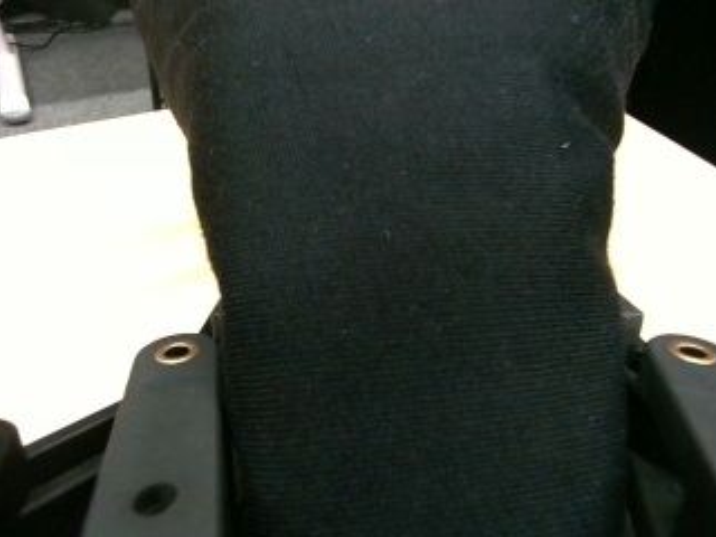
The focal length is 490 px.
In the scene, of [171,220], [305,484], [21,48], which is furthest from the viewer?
[21,48]

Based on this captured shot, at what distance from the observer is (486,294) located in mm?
65

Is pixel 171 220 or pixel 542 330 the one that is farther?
pixel 171 220

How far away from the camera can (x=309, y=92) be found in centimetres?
7.0

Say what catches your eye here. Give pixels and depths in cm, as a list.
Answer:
- fabric [417,278]: 6.5 cm

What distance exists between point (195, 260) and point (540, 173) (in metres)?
0.196

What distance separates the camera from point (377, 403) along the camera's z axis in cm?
6.3

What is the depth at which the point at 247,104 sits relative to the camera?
7.0 cm

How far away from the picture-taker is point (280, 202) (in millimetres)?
67

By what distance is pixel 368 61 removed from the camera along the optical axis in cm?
7.1

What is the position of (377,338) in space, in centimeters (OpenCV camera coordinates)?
(0.3, 0.9, 6.4)

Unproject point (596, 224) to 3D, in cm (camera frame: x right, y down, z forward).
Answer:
(3.6, -0.7, 7.2)

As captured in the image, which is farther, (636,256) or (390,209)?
(636,256)

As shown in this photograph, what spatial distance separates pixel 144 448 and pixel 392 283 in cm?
3.8

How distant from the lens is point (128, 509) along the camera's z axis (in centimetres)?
5.3

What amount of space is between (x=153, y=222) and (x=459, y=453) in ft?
0.741

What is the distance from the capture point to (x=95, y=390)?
0.605 ft

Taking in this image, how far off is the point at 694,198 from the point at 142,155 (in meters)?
0.358
